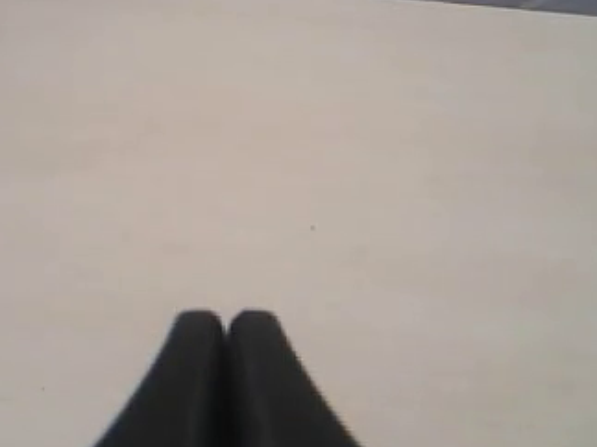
Query: At what distance from the camera does pixel x=37, y=104 appear?
Result: 49.6cm
Query: I need to know which is nearer the camera, pixel x=575, y=259 or pixel x=475, y=8.
Result: Pixel x=575, y=259
Query: Let me know the depth of pixel x=427, y=372.
Result: 38.3cm
Query: Between pixel x=475, y=8 and pixel x=427, y=372, how far is it?
Result: 35.4cm
Query: Distance, pixel x=246, y=193 to pixel x=37, y=104?
Result: 13.6cm
Query: How far does the camera sit from pixel x=581, y=242?
Result: 46.1cm
Query: What's the depth to pixel x=477, y=414?
Result: 37.1cm
Query: Measure how far pixel x=477, y=414 and pixel x=575, y=259 are from each other.
Result: 11.6cm
